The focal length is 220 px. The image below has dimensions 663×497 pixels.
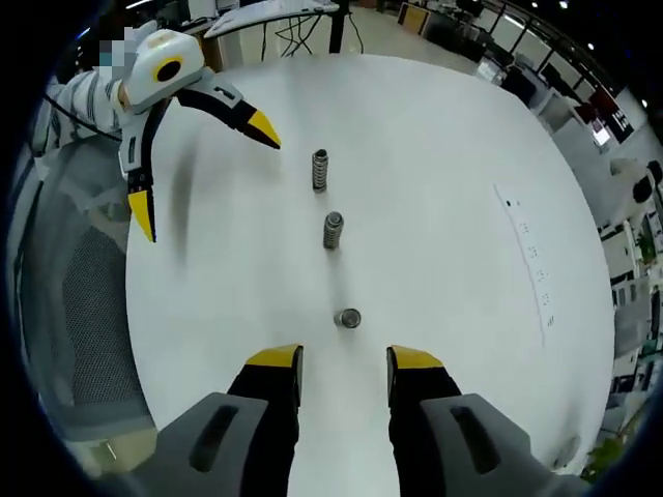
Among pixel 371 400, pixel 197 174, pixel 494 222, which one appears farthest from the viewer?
pixel 494 222

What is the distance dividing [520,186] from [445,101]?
0.239m

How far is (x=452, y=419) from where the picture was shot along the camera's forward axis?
0.047 m

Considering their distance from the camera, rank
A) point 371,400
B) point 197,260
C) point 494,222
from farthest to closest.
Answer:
point 494,222 > point 197,260 > point 371,400

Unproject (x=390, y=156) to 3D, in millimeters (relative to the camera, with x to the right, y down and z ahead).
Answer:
(68, -131, 274)

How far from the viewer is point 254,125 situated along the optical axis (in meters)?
0.181

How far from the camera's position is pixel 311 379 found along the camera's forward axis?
0.184 m

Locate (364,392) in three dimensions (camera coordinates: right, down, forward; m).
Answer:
(0.024, 0.138, 0.184)

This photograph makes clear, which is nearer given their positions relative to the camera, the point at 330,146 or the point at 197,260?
the point at 197,260

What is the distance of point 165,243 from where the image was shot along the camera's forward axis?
205mm

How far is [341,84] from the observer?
1.065ft

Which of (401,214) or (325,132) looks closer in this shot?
(401,214)

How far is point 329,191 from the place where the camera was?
0.808 ft

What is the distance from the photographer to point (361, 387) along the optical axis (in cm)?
18.6

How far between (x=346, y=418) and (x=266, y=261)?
0.595 feet

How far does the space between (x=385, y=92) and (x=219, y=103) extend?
31.3cm

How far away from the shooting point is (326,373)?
0.615ft

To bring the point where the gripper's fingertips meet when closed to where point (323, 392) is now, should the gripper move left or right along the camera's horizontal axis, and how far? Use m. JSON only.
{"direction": "left", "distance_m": 0.020}

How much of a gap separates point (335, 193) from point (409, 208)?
0.298 ft

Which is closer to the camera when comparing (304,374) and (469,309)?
(304,374)

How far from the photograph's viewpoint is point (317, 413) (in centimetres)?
17.3

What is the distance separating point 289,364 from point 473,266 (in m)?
0.246

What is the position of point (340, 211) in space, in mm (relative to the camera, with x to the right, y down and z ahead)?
(0, -46, 239)

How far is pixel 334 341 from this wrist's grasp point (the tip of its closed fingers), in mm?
77

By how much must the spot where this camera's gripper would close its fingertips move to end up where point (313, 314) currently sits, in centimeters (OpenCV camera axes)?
(-3.0, -0.3, 7.9)

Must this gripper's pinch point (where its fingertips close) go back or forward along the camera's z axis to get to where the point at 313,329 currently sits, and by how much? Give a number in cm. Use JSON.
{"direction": "forward", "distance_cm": 7.4}
